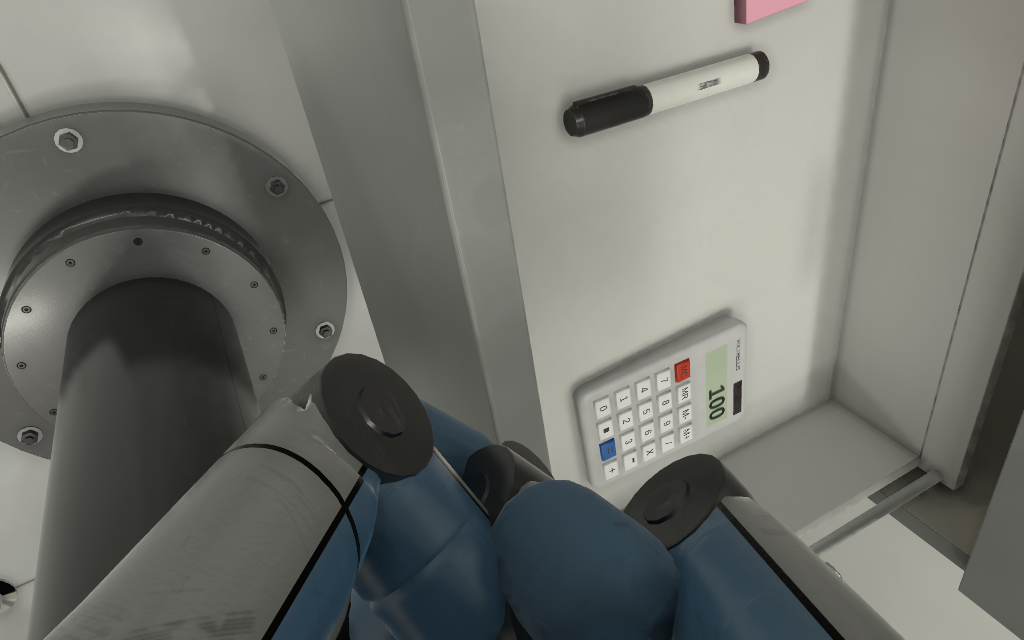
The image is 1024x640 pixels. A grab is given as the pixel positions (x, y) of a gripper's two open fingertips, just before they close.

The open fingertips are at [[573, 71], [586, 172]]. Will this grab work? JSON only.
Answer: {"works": false, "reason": "off_balance"}

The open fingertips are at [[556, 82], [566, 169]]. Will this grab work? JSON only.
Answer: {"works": false, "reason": "off_balance"}

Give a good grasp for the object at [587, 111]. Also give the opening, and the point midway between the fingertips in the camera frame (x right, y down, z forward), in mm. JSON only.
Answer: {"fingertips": [[663, 55], [664, 121]], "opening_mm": 38, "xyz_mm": [88, -134, 394]}

